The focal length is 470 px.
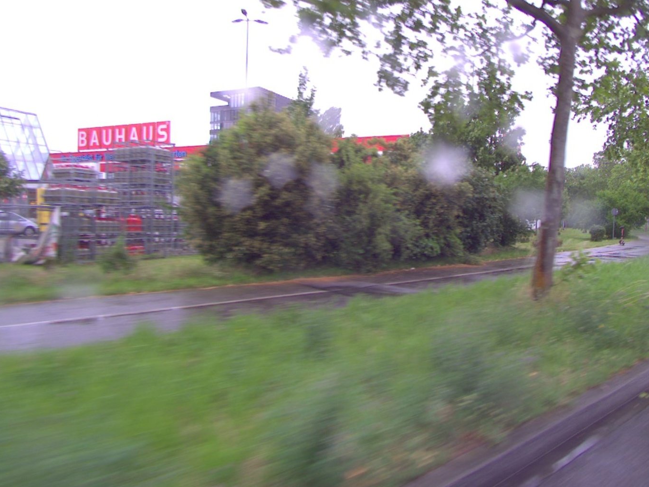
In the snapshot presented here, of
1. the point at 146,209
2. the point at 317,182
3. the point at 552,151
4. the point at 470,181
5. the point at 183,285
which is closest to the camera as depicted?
the point at 552,151

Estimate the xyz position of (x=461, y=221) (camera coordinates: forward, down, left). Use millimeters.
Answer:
(17533, -794, -5185)

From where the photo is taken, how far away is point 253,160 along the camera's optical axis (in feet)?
38.8

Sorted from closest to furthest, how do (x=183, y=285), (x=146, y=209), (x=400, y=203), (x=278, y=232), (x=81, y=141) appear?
(x=183, y=285) < (x=278, y=232) < (x=400, y=203) < (x=146, y=209) < (x=81, y=141)

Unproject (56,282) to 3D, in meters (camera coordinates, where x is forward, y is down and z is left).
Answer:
(9.43, 0.71, 5.01)

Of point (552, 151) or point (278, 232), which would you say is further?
point (278, 232)

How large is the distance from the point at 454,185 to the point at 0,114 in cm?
7191

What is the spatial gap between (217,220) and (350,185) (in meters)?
4.12

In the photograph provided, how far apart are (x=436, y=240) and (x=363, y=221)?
3.22 metres

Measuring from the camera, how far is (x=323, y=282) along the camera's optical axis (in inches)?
418

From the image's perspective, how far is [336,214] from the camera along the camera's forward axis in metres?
13.9

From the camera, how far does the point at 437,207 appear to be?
1459 cm

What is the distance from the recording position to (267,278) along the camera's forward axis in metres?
11.1

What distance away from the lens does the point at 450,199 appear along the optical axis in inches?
592

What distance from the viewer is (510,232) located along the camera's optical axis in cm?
2083

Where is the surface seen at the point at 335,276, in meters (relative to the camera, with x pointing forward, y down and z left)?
(11.86, 0.80, -0.30)

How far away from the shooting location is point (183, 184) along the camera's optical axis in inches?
434

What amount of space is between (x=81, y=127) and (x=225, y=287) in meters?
65.3

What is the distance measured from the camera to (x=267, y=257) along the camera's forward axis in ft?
36.3

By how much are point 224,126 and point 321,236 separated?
3459 mm

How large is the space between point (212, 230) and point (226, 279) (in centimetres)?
240

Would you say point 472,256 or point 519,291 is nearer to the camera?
point 519,291
